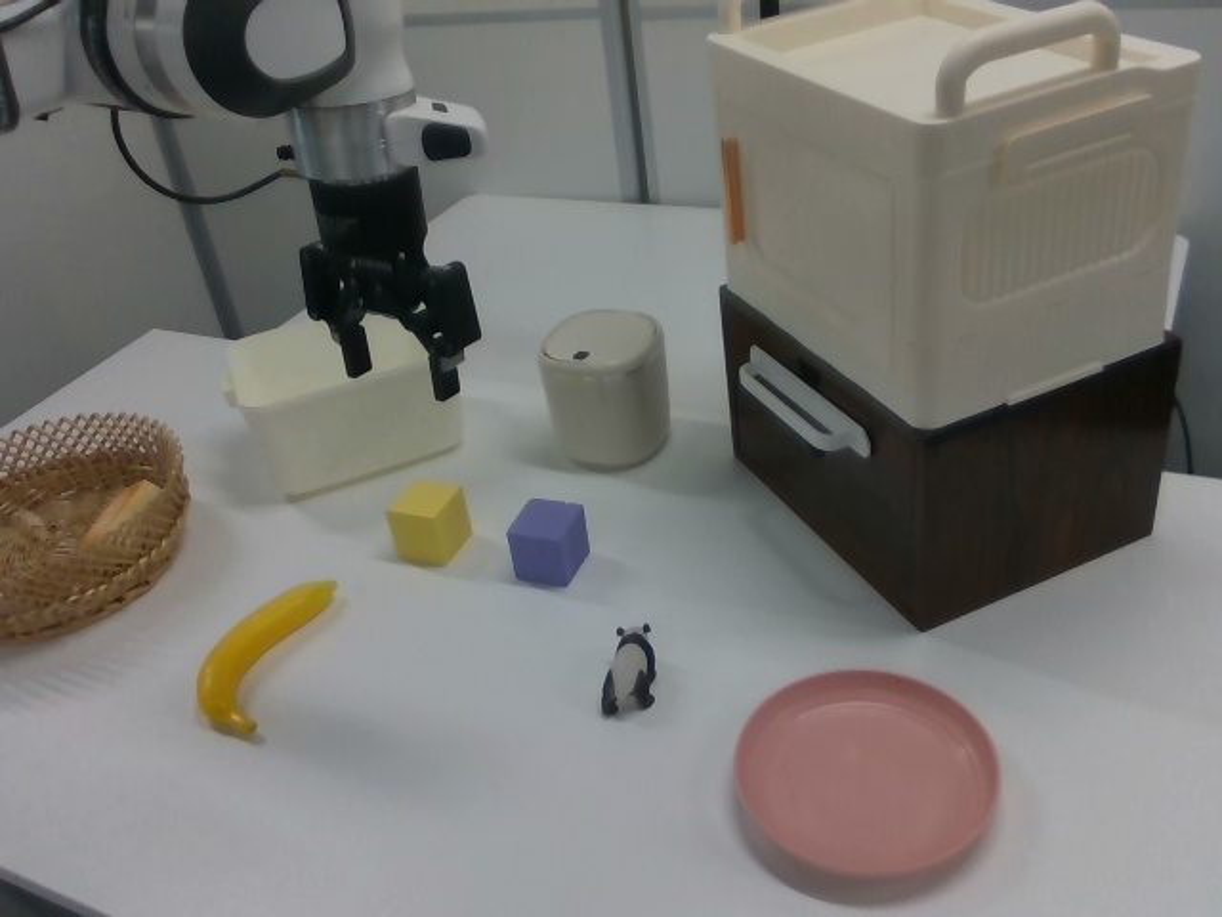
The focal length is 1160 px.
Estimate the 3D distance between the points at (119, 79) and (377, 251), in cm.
18.7
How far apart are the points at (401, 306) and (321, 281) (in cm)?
9.0
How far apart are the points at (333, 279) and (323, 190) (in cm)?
10.1
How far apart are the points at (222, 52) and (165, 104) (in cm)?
7.1
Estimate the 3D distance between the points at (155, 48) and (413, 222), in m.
0.202
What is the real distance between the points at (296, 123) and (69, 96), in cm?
13.4
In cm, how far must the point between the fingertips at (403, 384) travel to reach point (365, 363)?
4.4
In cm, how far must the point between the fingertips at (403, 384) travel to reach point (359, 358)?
4.6
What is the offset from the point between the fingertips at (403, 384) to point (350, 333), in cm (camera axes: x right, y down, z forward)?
-4.1, -4.0, 0.3
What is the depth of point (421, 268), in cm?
81.3
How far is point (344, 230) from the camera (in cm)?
78.5
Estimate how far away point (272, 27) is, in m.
0.656
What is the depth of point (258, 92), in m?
0.666
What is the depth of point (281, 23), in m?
0.659
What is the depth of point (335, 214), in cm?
78.3
